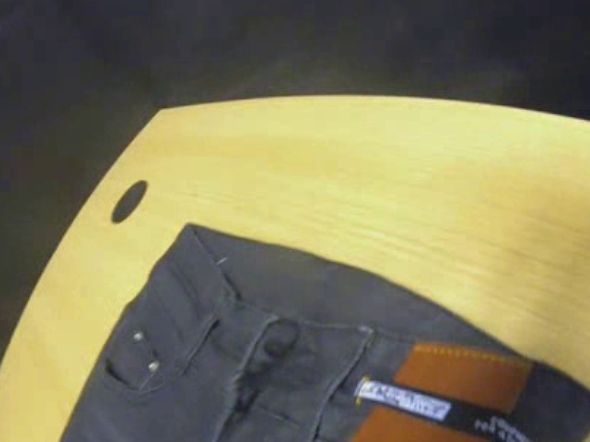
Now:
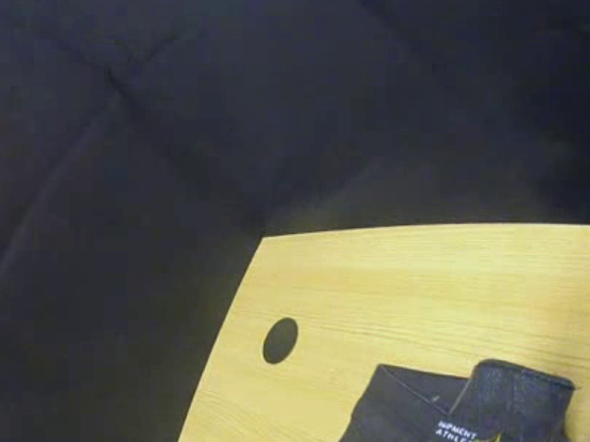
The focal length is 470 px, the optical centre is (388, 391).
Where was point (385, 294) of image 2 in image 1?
[224, 161]
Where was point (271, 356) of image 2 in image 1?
[116, 216]
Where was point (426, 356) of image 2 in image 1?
[230, 221]
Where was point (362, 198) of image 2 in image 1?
[277, 84]
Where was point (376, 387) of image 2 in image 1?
[177, 250]
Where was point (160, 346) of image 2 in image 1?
[27, 206]
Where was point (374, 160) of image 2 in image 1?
[299, 49]
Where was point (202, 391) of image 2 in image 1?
[58, 255]
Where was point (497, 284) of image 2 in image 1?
[324, 152]
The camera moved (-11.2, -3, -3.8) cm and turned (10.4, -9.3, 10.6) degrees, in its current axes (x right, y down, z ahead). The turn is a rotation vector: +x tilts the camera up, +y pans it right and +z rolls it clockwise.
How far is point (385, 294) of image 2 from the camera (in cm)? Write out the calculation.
In image 1: (224, 161)
Lens distortion: too large to triangulate
Depth by eye ≈ 43.6 cm
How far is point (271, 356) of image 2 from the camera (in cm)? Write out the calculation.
In image 1: (116, 216)
Lens distortion: too large to triangulate
Depth by eye ≈ 51.4 cm
